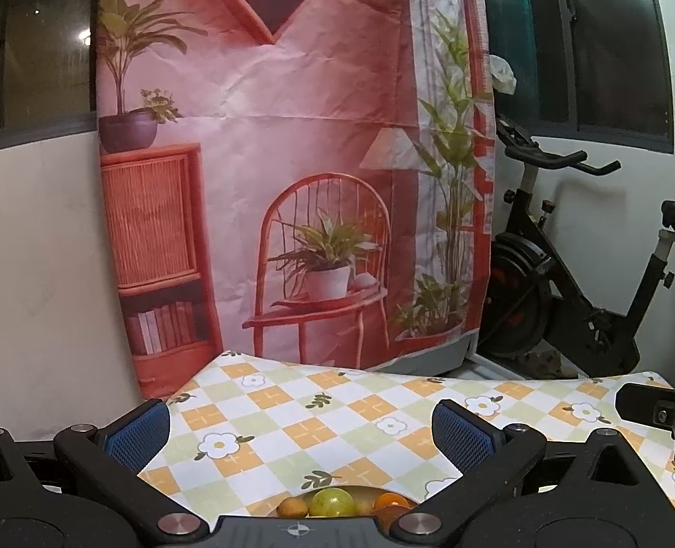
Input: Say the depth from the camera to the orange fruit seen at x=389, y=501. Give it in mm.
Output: approx. 364 mm
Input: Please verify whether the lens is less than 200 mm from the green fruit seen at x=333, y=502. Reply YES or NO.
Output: NO
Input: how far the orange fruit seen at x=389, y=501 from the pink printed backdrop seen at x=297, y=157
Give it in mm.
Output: approx. 798 mm
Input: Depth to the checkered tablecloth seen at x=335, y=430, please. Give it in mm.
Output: approx. 536 mm
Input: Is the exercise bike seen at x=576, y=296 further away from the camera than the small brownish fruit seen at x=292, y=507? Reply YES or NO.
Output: YES
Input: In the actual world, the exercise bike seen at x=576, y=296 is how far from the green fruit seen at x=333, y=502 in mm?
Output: approx. 1198 mm
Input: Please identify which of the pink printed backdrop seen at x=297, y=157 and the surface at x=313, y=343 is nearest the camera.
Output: the pink printed backdrop seen at x=297, y=157
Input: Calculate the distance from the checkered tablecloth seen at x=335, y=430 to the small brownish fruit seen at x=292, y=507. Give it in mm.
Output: approx. 187 mm
